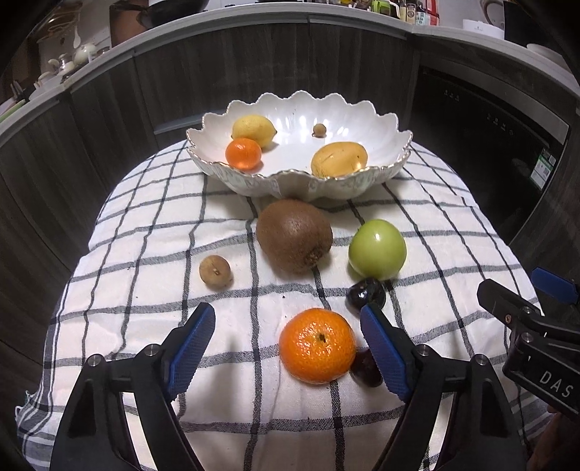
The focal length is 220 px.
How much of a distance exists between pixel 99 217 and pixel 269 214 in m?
0.28

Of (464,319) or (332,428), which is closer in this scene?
(332,428)

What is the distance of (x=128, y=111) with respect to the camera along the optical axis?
0.56m

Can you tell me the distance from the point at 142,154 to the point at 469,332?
105.7cm

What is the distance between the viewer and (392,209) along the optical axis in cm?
23.3

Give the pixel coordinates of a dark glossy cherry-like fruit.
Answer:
(366,294)

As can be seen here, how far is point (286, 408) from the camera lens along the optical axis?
11.5 cm

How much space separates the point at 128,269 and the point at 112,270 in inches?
0.99

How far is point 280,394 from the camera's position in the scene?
0.12 meters

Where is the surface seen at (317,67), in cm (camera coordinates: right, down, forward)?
(10.1, -59.4, 56.1)

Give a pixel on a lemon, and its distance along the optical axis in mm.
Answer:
(253, 129), 271 mm

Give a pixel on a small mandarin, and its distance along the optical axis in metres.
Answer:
(243, 154), 0.252 metres

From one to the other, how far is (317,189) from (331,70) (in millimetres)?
678

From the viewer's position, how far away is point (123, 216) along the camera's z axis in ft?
0.80

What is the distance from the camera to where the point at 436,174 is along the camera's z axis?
28.5 cm

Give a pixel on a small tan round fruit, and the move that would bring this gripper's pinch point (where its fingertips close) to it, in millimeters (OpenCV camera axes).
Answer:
[215,272], offset (-55, -15, 33)

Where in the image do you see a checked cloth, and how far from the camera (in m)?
(144, 232), 0.221 m

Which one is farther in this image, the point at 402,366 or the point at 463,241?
the point at 463,241

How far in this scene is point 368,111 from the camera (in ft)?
0.96

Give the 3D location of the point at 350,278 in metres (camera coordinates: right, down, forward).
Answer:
(0.053, 0.028, 0.181)

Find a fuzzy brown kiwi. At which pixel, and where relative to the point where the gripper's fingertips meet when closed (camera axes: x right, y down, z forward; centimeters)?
(294, 236), offset (0.5, -4.2, 2.5)

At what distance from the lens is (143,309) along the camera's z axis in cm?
16.0

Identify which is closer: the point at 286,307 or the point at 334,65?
the point at 286,307
